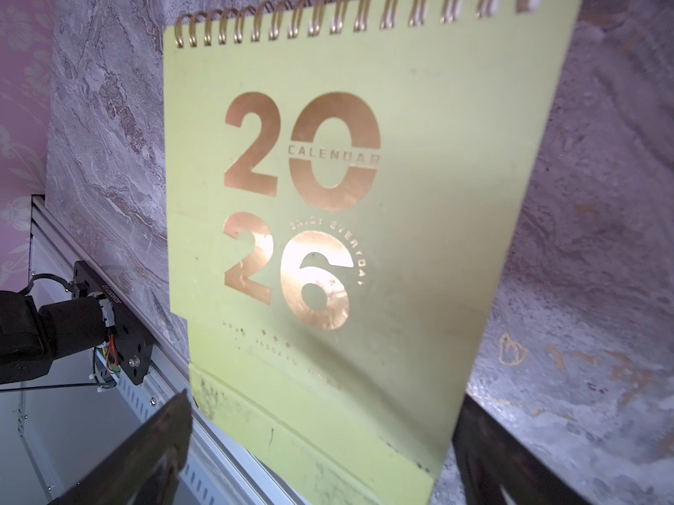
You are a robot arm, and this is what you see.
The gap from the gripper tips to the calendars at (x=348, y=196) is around 6.8 cm.
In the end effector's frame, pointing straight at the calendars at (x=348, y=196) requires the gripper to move up.
